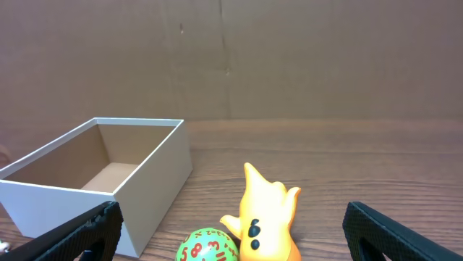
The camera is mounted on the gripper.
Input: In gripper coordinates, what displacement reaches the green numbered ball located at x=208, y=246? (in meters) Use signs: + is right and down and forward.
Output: -0.02, 0.12, 0.08
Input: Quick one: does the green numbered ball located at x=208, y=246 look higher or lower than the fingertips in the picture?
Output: Lower
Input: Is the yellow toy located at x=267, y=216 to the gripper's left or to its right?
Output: right
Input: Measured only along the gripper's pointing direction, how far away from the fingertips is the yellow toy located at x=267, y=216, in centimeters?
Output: 12
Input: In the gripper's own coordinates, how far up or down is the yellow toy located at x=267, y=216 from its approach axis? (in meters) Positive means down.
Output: 0.12
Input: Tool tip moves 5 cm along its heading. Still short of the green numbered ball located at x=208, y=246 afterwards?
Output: Yep
